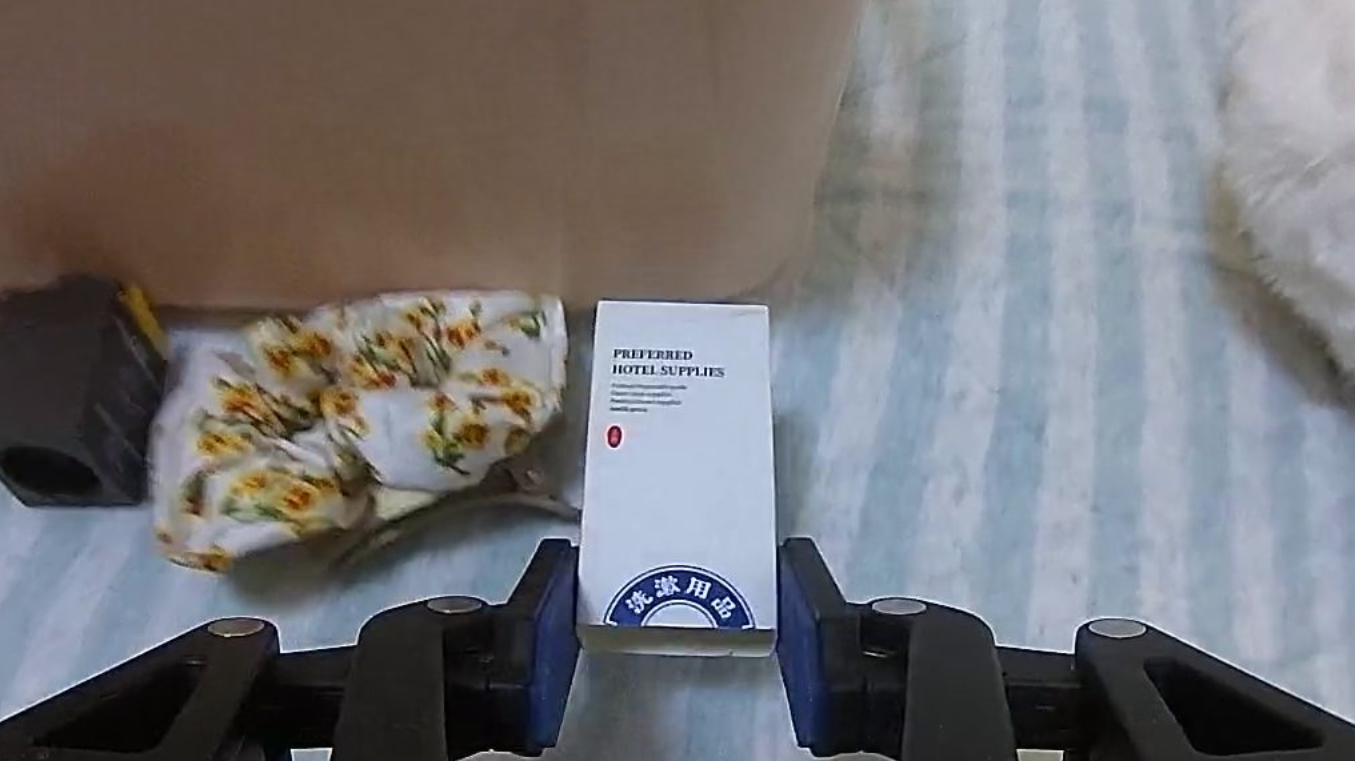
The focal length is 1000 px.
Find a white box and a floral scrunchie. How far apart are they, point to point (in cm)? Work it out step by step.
White box: pixel (680, 396), depth ≈ 14.6 cm
Floral scrunchie: pixel (347, 413), depth ≈ 17.8 cm
Gap in the image plane ≈ 6.2 cm
Depth gap = 17.8 − 14.6 = 3.2 cm
Distance = √(gap in the image plane² + depth gap²) = √(6.2² + 3.2²) = 7.0 cm
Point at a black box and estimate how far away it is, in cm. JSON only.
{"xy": [58, 413], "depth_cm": 16.7}
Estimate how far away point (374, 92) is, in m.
0.155
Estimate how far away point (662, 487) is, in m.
0.138
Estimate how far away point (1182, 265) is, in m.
0.236
